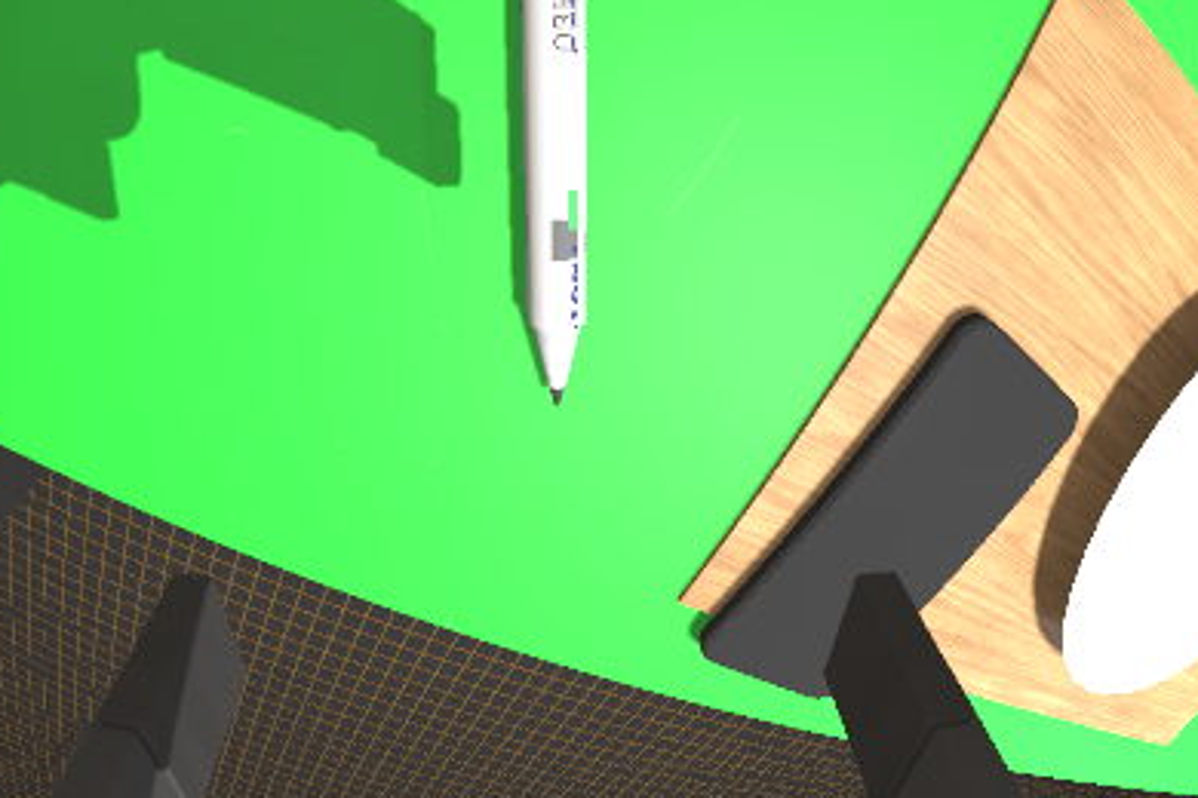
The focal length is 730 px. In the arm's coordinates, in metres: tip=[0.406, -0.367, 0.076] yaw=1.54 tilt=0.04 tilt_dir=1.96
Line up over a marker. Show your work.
Marker: at (554, 133)
Spot straight below the gripper: (518, 307)
Offset right in the image ≈ 0.008 m
Offset up in the image ≈ 0.049 m
Image right, in the arm's axes = (cos(yaw), sin(yaw)) = (cos(1.54), sin(1.54)) = (0.031, 1.000)
Image up, in the arm's axes = (-sin(yaw), cos(yaw)) = (-1.000, 0.031)
Move = offset right × image right + offset up × image up = 0.008 × (0.031, 1.000) + 0.049 × (-1.000, 0.031) = (-0.049, 0.010) m
New position = tip + move = (0.406, -0.367) + (-0.049, 0.010) = (0.357, -0.357) m
Distance to move = √((-0.049)² + 0.010²) = 0.050 m
Lined up before moving (within 0.02 m)? 0.050 ≥ 0.02, so no
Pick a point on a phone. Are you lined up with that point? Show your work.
Phone: at (901, 504)
Spot straight below the gripper: (518, 307)
Offset right in the image ≈ 0.130 m
Offset up in the image ≈ -0.065 m
Image right, in the arm's axes = (cos(yaw), sin(yaw)) = (cos(1.54), sin(1.54)) = (0.031, 1.000)
Image up, in the arm's axes = (-sin(yaw), cos(yaw)) = (-1.000, 0.031)
Move = offset right × image right + offset up × image up = 0.130 × (0.031, 1.000) + (-0.065) × (-1.000, 0.031) = (0.069, 0.128) m
New position = tip + move = (0.406, -0.367) + (0.069, 0.128) = (0.475, -0.239) m
Distance to move = √(0.069² + 0.128²) = 0.145 m
Lined up (within 0.02 m)? 0.145 ≥ 0.02, so no
